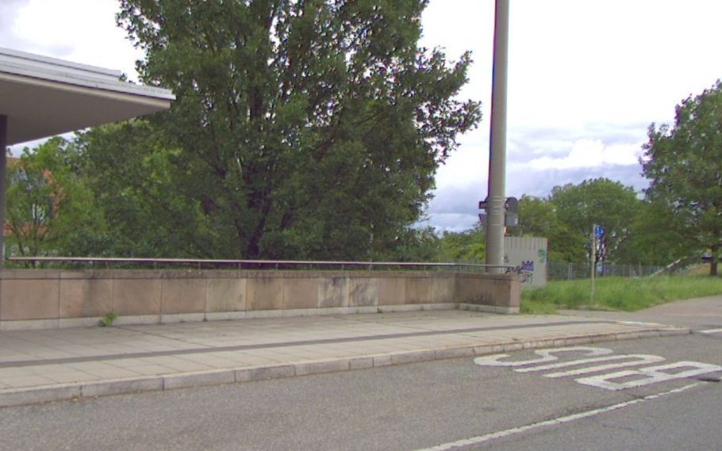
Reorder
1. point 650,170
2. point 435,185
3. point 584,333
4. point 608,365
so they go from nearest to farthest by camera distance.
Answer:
1. point 608,365
2. point 584,333
3. point 435,185
4. point 650,170

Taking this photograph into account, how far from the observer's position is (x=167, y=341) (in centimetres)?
1059

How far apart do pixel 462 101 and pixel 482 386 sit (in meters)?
13.3

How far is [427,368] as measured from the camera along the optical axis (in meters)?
10.9

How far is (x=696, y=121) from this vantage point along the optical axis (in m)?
59.1

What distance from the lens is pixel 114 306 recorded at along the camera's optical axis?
489 inches

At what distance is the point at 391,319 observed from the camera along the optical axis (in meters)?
15.7

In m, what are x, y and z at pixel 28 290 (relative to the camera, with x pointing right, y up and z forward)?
(-5.01, -0.94, 11.23)

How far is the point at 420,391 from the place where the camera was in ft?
29.4

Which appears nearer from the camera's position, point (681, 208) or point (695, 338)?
point (695, 338)

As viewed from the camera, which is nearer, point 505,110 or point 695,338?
point 695,338

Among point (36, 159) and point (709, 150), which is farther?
point (709, 150)

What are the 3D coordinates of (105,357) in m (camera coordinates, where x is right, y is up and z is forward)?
(-2.98, -1.49, 8.85)

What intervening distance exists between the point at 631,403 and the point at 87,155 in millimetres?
15329

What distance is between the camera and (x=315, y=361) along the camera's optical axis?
390 inches

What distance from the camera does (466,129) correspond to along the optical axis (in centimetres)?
2246

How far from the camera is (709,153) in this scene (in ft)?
183

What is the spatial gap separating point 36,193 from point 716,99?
1755 inches

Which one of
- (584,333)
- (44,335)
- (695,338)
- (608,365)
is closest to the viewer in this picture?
(44,335)

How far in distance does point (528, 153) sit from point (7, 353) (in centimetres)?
1655

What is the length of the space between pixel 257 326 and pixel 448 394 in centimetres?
479

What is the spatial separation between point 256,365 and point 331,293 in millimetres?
7479

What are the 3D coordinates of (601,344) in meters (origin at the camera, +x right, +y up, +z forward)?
(4.08, -2.02, 14.80)
